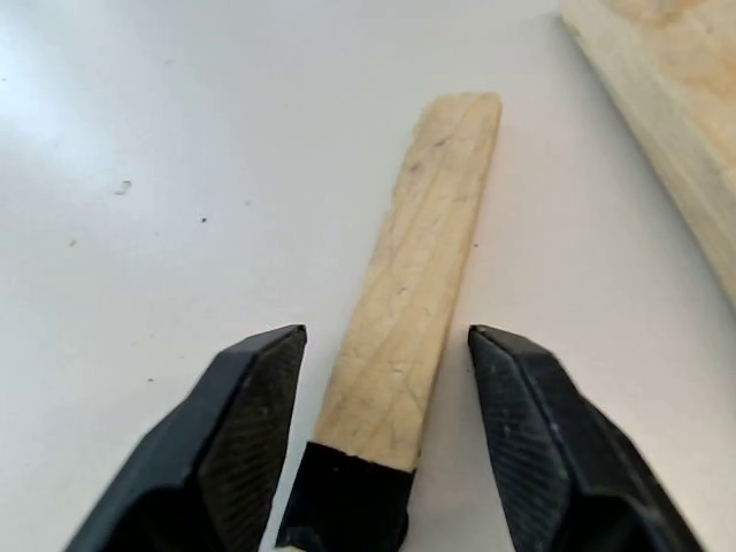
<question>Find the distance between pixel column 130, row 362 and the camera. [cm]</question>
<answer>Pixel column 130, row 362 sits about 10.8 centimeters away.</answer>
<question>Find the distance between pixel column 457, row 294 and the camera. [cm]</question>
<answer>Pixel column 457, row 294 sits about 9.9 centimeters away.</answer>
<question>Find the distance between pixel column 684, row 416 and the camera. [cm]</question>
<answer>Pixel column 684, row 416 sits about 8.8 centimeters away.</answer>
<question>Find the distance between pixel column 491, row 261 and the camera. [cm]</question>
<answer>Pixel column 491, row 261 sits about 10.9 centimeters away.</answer>
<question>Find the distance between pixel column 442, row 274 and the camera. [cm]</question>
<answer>Pixel column 442, row 274 sits about 10.0 centimeters away.</answer>
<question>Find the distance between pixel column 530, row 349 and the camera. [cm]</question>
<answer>Pixel column 530, row 349 sits about 7.3 centimeters away.</answer>
